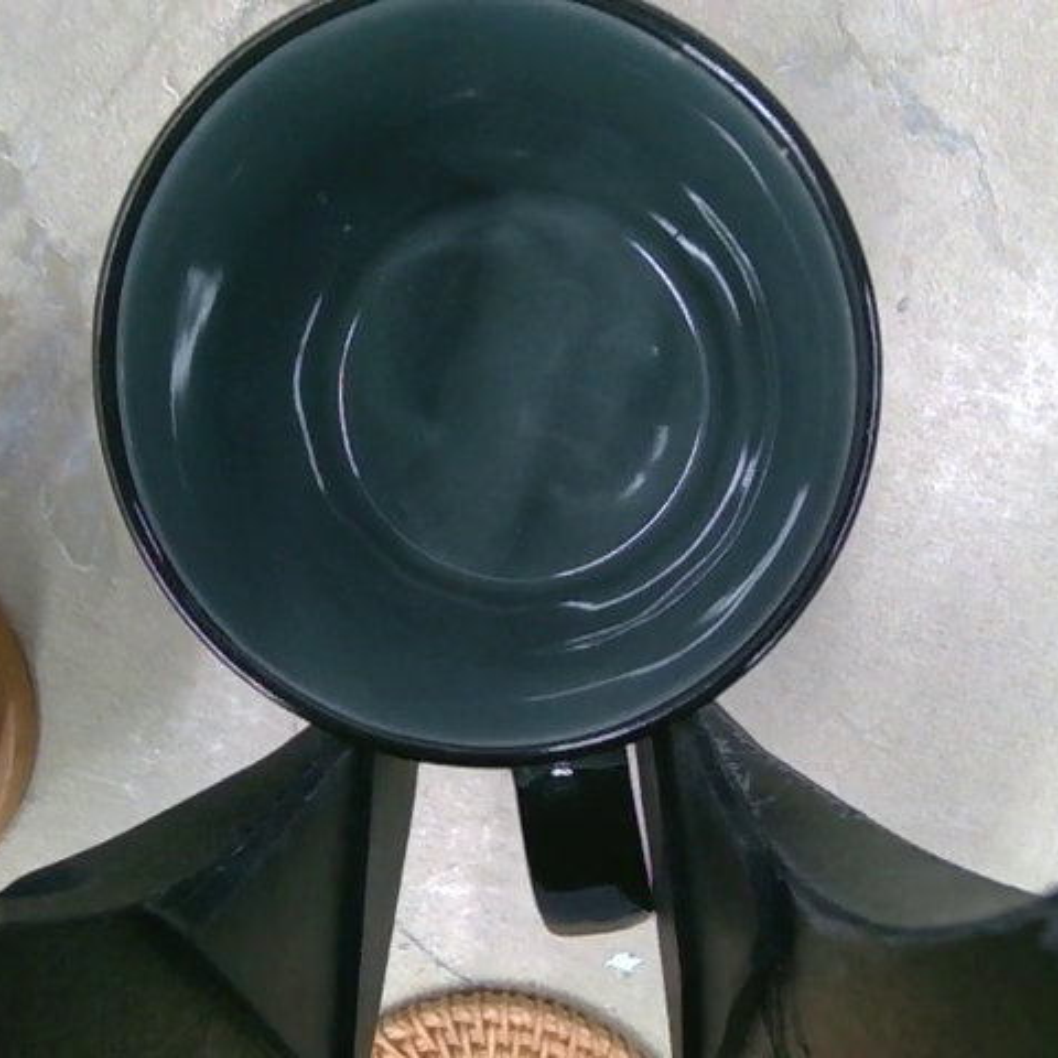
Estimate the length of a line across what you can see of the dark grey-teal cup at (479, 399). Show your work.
Real size ≈ 8.8 cm
Edges: (125, 206), (816, 583)
Size in pixels = sqrt((816 - 125)^2 + (583 - 206)^2) = 787 px
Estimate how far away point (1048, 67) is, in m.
0.186
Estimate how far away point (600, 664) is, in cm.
11.5
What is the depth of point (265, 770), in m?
0.102
